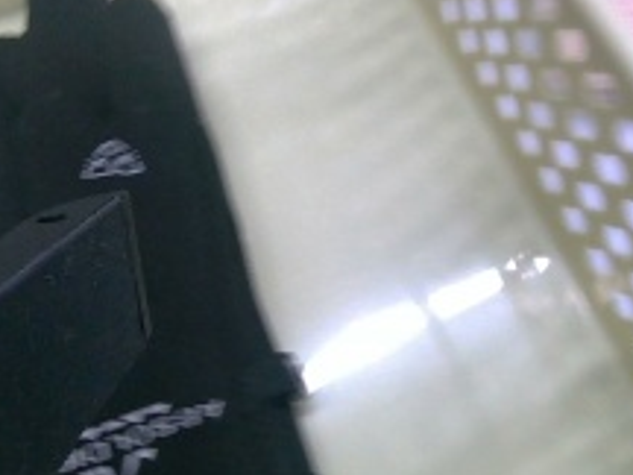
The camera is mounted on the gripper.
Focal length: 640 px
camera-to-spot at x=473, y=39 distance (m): 0.213
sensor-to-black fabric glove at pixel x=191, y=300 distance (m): 0.183
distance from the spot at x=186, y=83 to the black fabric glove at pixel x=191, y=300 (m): 0.078
